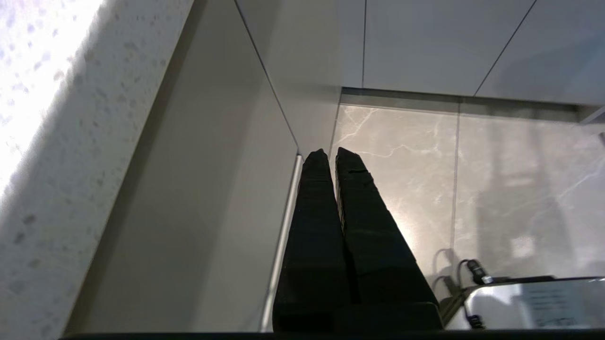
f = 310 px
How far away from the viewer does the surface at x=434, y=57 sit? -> Approximately 72.6 cm.
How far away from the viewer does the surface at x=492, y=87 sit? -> Approximately 78.0 cm.
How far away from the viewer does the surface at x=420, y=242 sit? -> Approximately 80.4 cm.
